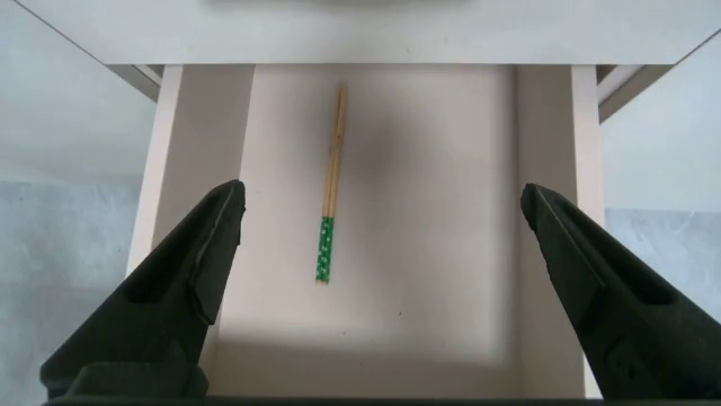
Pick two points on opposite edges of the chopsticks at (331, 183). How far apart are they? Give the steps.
True size ~ 22.2 cm
Endpoints: (322, 282), (340, 86)
Apparent size = sqrt((340 - 322)**2 + (282 - 86)**2) = 197 px
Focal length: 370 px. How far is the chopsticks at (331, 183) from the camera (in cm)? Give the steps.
Distance = focal length * true size / apparent size = 370 * 22.2 / 197 = 41.7 cm
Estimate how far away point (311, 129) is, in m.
0.424
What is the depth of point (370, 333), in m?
0.384
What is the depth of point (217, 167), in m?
0.372
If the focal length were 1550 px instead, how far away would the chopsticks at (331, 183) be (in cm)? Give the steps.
Distance = focal length * true size / apparent size = 1550 * 22.2 / 197 = 174.7 cm
